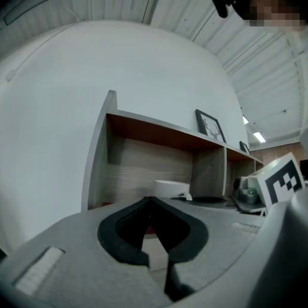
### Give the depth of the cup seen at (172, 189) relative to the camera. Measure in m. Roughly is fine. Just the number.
0.16

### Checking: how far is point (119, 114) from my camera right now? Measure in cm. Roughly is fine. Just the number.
15

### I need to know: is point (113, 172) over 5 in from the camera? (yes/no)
Yes

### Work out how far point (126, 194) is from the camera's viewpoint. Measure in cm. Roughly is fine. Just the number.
26

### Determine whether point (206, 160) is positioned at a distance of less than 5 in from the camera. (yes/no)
No

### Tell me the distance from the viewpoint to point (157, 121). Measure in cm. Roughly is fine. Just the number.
17

